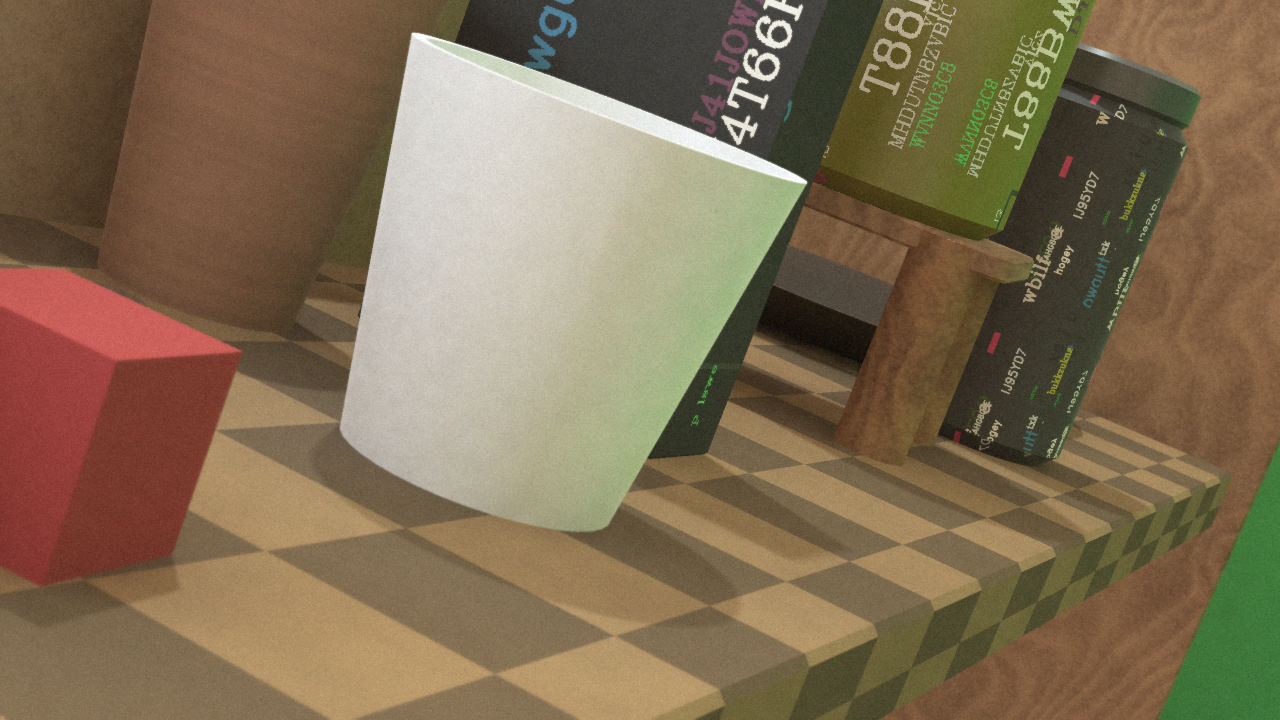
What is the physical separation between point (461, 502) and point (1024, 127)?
0.984 ft

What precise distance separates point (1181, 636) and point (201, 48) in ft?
2.254

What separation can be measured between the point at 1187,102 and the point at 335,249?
12.13 inches

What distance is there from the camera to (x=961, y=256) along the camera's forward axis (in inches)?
24.38

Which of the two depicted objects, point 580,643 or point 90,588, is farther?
point 580,643

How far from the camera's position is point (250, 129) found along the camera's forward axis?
463mm

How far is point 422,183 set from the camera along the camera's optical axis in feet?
1.294

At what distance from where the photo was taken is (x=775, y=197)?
399mm

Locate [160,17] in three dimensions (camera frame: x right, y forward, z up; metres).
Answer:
(-0.111, 0.470, 0.079)

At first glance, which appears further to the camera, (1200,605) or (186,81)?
(1200,605)

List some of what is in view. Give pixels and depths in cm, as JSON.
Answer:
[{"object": "jar", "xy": [1075, 253], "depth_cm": 71.1}]

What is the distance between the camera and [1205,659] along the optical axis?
12.191 feet

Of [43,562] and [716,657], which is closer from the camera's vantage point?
[43,562]

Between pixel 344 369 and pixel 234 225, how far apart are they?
4.2 cm

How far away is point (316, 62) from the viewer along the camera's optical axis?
461 millimetres

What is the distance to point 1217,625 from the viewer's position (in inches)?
146.20

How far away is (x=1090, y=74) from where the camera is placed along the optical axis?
707mm

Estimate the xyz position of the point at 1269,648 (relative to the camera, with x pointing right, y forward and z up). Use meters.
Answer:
(1.103, 3.551, -0.505)
